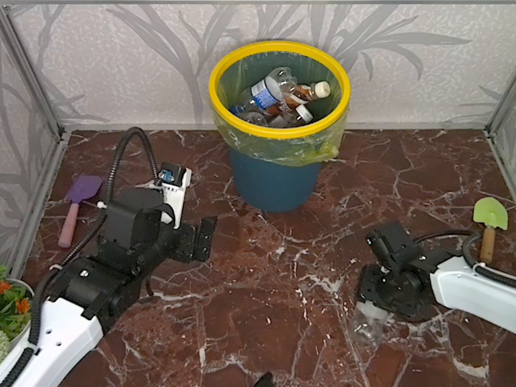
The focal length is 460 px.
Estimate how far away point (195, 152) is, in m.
1.193
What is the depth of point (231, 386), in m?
0.828
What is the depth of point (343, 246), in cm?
101.3
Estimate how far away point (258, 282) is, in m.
0.957
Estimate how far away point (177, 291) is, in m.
0.944
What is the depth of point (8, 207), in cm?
106.5
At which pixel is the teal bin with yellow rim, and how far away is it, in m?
(279, 122), 0.998 m
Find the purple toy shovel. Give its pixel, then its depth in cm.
(81, 187), 109.3 cm
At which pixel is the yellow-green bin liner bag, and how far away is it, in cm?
(284, 117), 99.2 cm
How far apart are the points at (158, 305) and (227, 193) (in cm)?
30.7
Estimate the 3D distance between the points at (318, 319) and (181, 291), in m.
0.282
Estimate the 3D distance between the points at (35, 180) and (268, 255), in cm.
64.5
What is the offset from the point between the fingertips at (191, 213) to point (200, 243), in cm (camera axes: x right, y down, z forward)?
2.6, 3.7, -8.4
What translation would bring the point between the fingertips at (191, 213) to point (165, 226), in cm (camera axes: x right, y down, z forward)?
-2.1, 0.7, -11.2
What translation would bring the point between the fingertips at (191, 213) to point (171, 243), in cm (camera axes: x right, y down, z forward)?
-1.1, 3.2, -11.8
